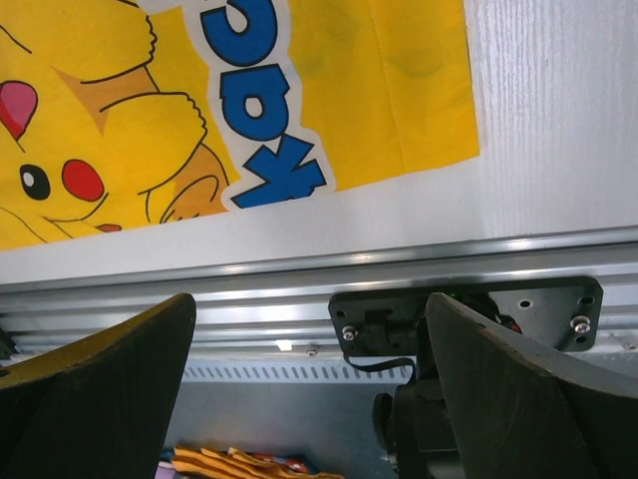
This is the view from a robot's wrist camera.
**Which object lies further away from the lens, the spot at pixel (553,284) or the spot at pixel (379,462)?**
the spot at pixel (379,462)

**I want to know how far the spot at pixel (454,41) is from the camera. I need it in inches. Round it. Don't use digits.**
eight inches

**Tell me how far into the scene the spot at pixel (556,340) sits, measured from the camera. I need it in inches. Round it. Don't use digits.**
twelve inches

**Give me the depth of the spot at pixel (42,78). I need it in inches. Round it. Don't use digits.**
ten inches

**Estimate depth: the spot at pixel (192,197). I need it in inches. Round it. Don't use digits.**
twelve inches

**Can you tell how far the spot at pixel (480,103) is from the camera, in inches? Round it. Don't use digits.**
nine inches

